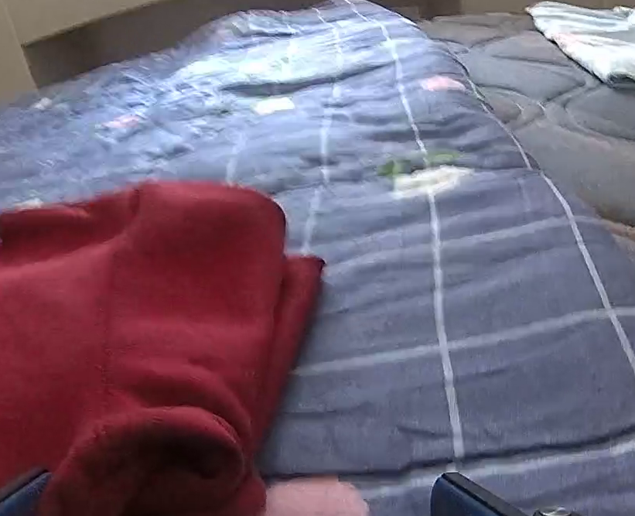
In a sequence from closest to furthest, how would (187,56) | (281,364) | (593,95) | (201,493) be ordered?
(201,493), (281,364), (593,95), (187,56)

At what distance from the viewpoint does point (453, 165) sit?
361 mm

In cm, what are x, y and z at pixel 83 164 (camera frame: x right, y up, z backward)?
(-24.4, 10.5, -57.5)

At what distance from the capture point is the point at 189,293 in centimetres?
21.7

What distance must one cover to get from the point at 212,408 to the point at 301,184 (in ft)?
0.75

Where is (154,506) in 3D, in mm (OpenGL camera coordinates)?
(-45, -70, -148)

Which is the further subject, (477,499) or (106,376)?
(106,376)

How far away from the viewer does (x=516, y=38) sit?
2.952ft

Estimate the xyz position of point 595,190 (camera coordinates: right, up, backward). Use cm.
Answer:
(20.2, 5.4, -38.5)

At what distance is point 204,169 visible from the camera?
43.5 centimetres

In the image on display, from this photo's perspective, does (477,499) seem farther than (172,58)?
No

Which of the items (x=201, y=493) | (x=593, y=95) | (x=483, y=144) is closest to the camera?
(x=201, y=493)

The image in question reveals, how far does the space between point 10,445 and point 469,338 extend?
16.5 centimetres

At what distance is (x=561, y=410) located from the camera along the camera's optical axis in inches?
6.97

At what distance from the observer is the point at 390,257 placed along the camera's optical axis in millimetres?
275

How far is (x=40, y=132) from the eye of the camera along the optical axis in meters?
0.81

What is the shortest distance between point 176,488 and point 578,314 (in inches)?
6.36

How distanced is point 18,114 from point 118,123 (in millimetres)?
460

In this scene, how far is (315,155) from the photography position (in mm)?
412

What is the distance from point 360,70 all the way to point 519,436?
0.53 m

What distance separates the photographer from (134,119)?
27.81 inches

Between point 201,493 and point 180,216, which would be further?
point 180,216
